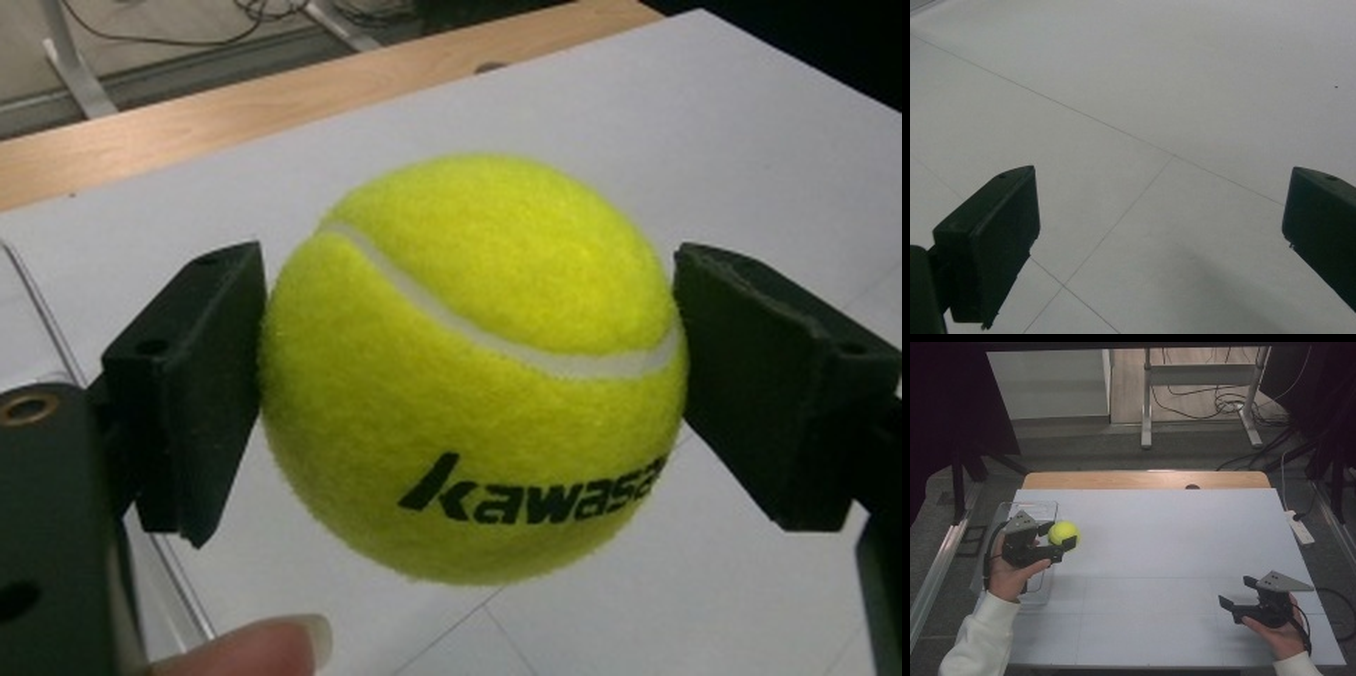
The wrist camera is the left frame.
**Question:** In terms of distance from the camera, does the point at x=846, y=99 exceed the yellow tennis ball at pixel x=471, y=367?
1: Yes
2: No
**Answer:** 1

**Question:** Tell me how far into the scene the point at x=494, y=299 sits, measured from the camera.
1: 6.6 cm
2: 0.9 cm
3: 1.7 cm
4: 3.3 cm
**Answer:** 1

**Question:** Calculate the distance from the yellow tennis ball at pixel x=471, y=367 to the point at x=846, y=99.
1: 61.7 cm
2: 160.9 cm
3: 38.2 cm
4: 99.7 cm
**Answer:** 1

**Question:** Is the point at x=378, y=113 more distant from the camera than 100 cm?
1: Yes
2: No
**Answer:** 2

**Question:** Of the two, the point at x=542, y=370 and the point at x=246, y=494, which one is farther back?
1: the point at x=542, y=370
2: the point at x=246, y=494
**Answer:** 2

